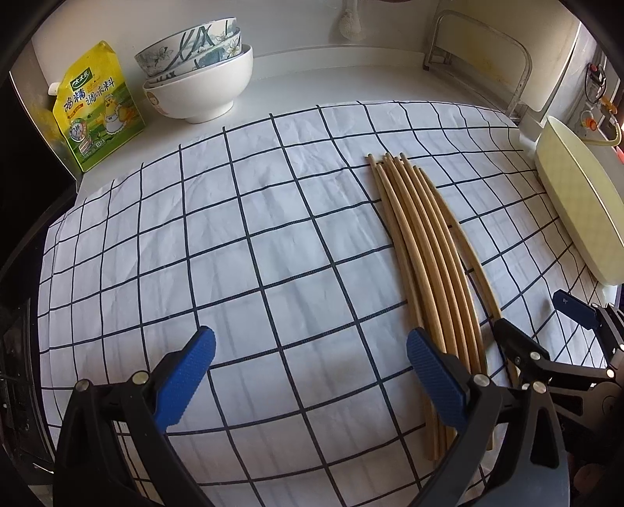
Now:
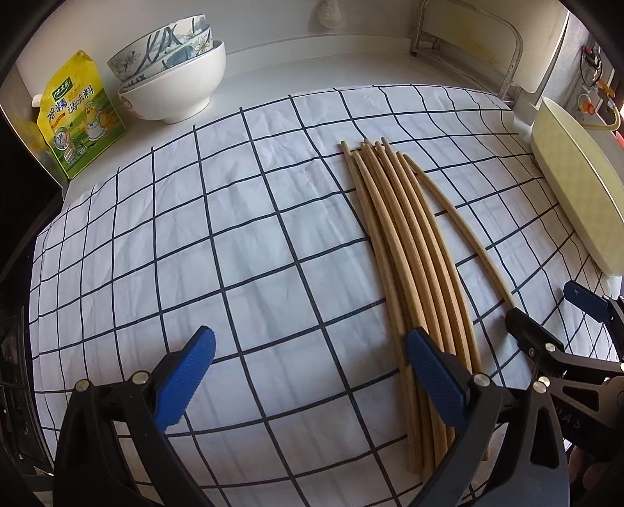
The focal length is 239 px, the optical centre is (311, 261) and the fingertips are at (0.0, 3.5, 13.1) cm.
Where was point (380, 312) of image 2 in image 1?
[406, 312]
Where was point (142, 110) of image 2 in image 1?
[168, 107]
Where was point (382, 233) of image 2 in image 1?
[403, 241]
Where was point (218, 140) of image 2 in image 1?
[249, 144]
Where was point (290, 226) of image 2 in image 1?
[325, 231]
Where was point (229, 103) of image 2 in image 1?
[252, 107]
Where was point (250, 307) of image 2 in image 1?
[289, 305]
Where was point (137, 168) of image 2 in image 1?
[163, 165]
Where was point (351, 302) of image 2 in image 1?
[382, 301]
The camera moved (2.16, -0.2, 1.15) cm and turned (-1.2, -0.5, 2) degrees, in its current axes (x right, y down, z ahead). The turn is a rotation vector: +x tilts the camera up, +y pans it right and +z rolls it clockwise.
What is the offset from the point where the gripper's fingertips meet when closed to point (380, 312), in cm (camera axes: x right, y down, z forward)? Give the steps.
In image 1: (406, 312)
Lens distortion: too large to triangulate
Estimated depth ≈ 11.7 cm
Right of the camera ≈ 3.6 cm
Down from the camera ≈ 2.6 cm
Offset = (right, down, depth) − fingertips = (3.6, 2.6, 11.7) − (0.0, 3.5, 13.1) = (3.6, -0.9, -1.4) cm
Between the fingers? maybe
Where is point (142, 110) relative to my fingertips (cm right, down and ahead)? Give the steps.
In image 1: (168, 107)
Lens distortion: too large to triangulate
Estimated depth ≈ 15.4 cm
Right of the camera ≈ -16.5 cm
Down from the camera ≈ -14.8 cm
Offset = (right, down, depth) − fingertips = (-16.5, -14.8, 15.4) − (0.0, 3.5, 13.1) = (-16.5, -18.3, 2.3) cm
Between the fingers? no
